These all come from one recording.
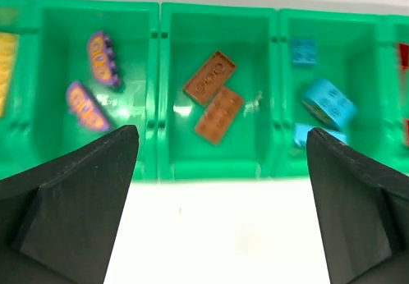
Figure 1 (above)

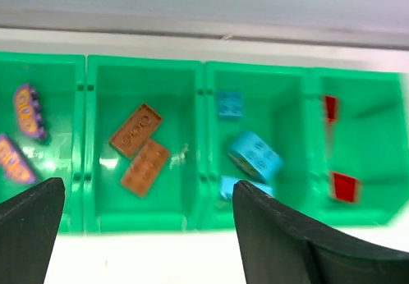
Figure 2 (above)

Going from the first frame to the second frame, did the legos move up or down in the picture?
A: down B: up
A
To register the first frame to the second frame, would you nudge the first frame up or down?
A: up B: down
B
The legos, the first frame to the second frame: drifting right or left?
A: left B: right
A
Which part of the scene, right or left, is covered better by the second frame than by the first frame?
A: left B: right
B
